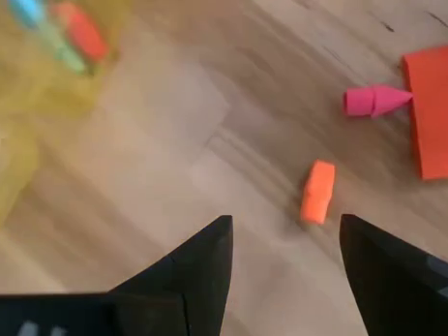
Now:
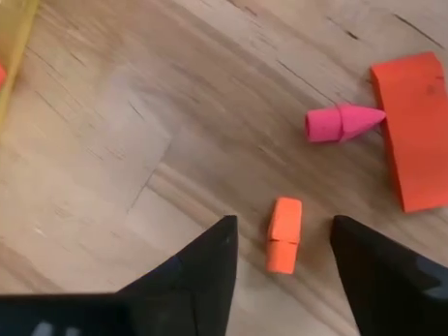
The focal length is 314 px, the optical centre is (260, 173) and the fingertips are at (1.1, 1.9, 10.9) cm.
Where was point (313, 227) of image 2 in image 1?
[342, 187]
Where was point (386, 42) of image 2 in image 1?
[418, 34]
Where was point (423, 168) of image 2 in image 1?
[441, 143]
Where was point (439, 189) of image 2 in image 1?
out of view
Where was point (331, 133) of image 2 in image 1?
[364, 109]
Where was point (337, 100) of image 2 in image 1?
[371, 81]
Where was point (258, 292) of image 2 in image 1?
[292, 242]
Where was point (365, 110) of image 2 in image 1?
[395, 91]
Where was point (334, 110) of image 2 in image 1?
[368, 90]
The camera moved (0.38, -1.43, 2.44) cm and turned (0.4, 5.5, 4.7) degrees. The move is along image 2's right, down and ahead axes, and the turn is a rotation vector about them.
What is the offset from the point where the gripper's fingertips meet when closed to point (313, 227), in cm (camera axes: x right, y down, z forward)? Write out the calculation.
In image 1: (342, 187)
Lens distortion: small
With the camera's turn undone = (342, 187) rotated by (-0.4, -5.5, -4.7) degrees = (311, 183)
Parallax in y = 183 - 227 = -44 px
Pixels from centre = 183 - 173 = 10 px
Depth = (focal length × move down - pixels from centre × move ahead) / parallax = (314 × (-1.43) - 10 × 2.44) / (-44) = (-449.02 - 24.4) / (-44) = -473.42 / (-44) = 10.8 cm
Right of the camera = (x - centre x) × depth / focal length = (313 - 260) × 10.8 / 314 = 1.8 cm
Down from the camera = (y - centre y) × depth / focal length = (227 - 173) × 10.8 / 314 = 1.9 cm
Offset = (right, down, depth) - fingertips = (1.8, 1.9, 10.8) - (1.1, 1.9, 10.9) = (0.7, 0.0, -0.1) cm
Between the fingers? yes
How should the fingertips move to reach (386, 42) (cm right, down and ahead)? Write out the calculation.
In image 1: (418, 34)
Lens distortion: small, but the shift is too small to rely on once the turn is undone
Estimated depth ≈ 10.6 cm
Right of the camera = (x - centre x) × depth / focal length = (386 - 260) × 10.6 / 314 = 4.3 cm
Down from the camera = (y - centre y) × depth / focal length = (42 - 173) × 10.6 / 314 = -4.4 cm
Offset = (right, down, depth) - fingertips = (4.3, -4.4, 10.6) - (1.1, 1.9, 10.9) = (3.2, -6.3, -0.3) cm
Between the fingers? no
